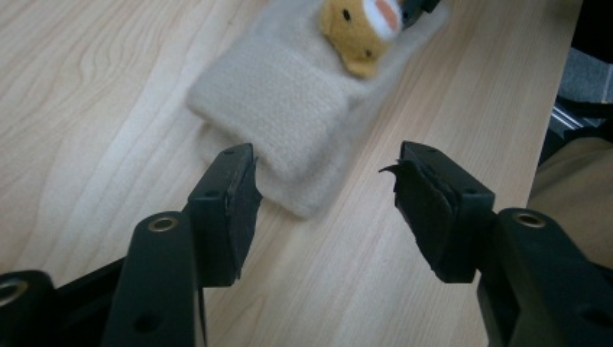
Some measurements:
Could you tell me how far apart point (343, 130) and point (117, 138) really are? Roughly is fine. about 125 millimeters
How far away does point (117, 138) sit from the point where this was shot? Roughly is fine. about 172 millimeters
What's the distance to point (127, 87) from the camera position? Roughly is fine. about 182 millimeters
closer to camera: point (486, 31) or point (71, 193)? point (71, 193)
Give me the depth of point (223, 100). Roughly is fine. about 168 millimeters
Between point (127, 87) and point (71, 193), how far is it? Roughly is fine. about 66 millimeters
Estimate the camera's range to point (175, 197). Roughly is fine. about 168 millimeters
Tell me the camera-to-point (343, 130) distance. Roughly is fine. about 180 millimeters
